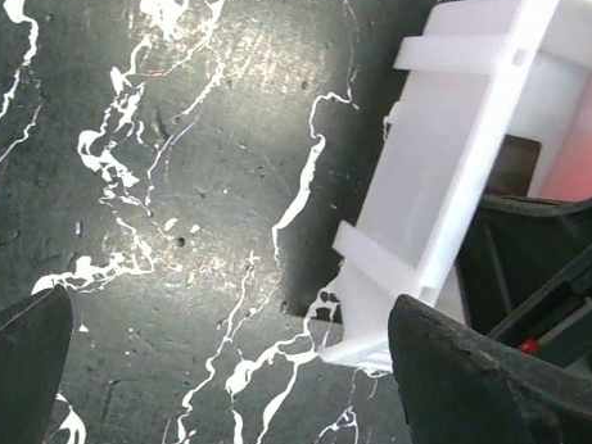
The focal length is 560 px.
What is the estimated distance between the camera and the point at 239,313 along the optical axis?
10.90 inches

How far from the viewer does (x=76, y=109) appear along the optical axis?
0.737 feet

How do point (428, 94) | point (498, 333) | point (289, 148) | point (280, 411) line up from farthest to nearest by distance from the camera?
point (280, 411) → point (289, 148) → point (428, 94) → point (498, 333)

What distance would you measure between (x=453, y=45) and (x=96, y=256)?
6.87 inches

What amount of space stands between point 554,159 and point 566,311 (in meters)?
0.139

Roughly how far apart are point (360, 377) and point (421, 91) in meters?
0.159

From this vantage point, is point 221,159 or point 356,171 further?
point 356,171

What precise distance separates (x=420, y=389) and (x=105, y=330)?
0.583 ft

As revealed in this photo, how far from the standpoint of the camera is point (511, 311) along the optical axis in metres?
0.226

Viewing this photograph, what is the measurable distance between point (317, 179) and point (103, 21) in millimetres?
119

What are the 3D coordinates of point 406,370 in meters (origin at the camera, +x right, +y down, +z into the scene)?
(0.026, 0.035, 0.133)

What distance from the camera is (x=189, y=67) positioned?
236 millimetres

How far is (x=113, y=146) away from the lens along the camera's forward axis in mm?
234

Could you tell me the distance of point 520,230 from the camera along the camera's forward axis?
0.743 feet

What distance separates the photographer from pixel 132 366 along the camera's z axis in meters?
0.266

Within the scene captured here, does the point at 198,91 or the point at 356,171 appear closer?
the point at 198,91

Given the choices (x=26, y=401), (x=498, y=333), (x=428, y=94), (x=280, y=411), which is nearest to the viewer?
(x=26, y=401)

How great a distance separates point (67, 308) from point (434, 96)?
0.546 ft

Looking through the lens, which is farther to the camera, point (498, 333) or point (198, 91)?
point (198, 91)

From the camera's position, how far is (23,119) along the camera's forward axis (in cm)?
21.9

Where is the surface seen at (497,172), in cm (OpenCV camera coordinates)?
(10.3, -2.5, 29.9)

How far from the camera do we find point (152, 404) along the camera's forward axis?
276 mm

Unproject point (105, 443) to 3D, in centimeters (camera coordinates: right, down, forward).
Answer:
(-9.7, 11.4, 27.3)
